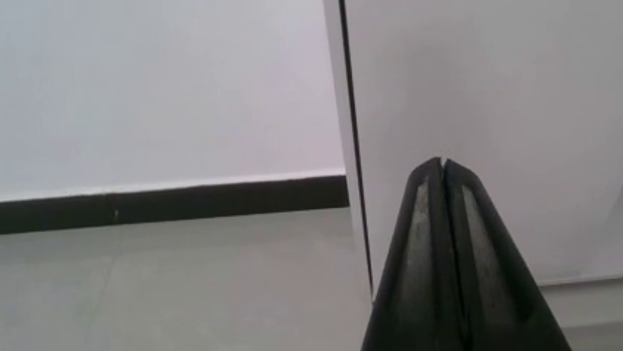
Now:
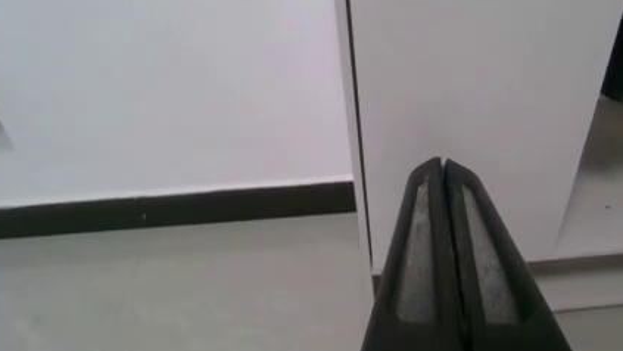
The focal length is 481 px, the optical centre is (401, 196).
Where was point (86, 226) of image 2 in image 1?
[51, 224]
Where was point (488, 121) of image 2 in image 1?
[515, 144]
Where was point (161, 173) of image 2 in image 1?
[130, 167]
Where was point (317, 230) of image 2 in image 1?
[309, 230]
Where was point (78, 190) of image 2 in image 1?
[38, 187]
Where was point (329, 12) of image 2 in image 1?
out of view
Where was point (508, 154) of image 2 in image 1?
[537, 179]
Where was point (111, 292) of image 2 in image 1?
[80, 302]
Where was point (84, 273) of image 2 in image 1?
[51, 279]
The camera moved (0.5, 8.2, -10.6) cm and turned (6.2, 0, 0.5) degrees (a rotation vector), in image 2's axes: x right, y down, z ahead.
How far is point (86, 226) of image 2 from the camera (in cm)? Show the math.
Match in image 1: (51, 224)
Lens distortion: small
With the camera's turn undone = (51, 224) rotated by (-6.2, 0, -0.5) degrees = (47, 280)
Parallax in y = 280 - 226 = 54 px
Pixels from centre = 280 - 196 = 84 px
Depth = (focal length * move down - pixels from centre * move ahead) / parallax = (481 * 8.2 - 84 * (-10.6)) / 54 = (3944.2 - (-890.4)) / 54 = 4834.6 / 54 = 89.5 cm
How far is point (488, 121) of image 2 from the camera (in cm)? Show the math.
Match in image 1: (515, 144)
Lens distortion: small
With the camera's turn undone = (515, 144) rotated by (-6.2, 0, -0.5) degrees = (514, 195)
Parallax in y = 195 - 121 = 74 px
Pixels from centre = 195 - 196 = -1 px
Depth = (focal length * move down - pixels from centre * move ahead) / parallax = (481 * 8.2 - (-1) * (-10.6)) / 74 = (3944.2 - 10.6) / 74 = 3933.6 / 74 = 53.2 cm
